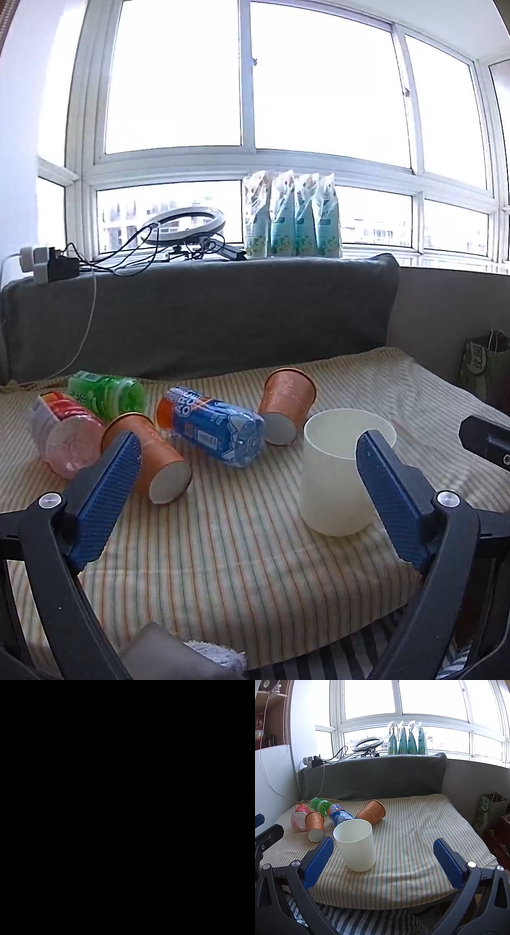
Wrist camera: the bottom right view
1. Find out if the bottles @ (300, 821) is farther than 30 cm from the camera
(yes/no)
yes
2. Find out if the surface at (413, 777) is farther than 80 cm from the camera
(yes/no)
no
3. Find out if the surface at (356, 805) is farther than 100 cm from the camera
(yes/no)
no
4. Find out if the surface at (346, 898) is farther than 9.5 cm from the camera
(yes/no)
yes
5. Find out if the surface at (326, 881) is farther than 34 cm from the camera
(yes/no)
no
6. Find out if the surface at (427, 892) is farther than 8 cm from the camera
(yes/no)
yes
